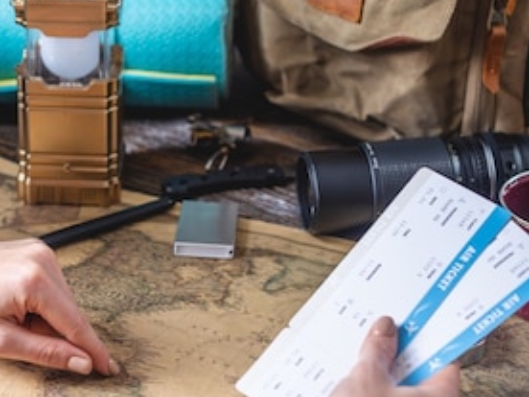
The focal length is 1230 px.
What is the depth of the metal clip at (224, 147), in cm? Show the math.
Edges: (189, 137), (252, 137)
Physical size ≈ 6.2 cm
Size in the image = 252 - 189 = 63 px
Distance = focal length · physical size / size in the image = 1230 · 6.2 / 63 = 121.0 cm
